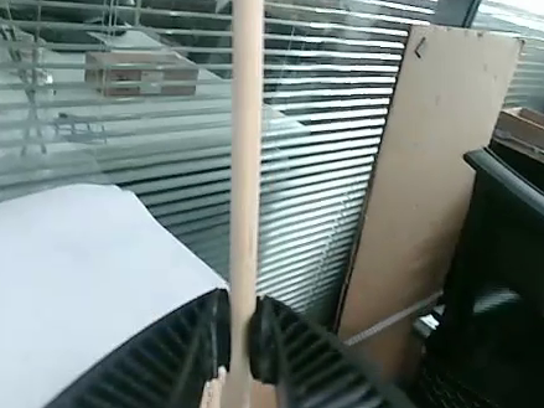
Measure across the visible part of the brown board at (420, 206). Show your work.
True size ≈ 66.6 cm
Edges: (393, 312), (467, 29)
Size in pixels = √((467 − 393)² + (312 − 29)²) = 293 px
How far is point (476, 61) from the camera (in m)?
1.17
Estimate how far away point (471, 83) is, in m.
1.19
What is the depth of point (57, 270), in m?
0.57
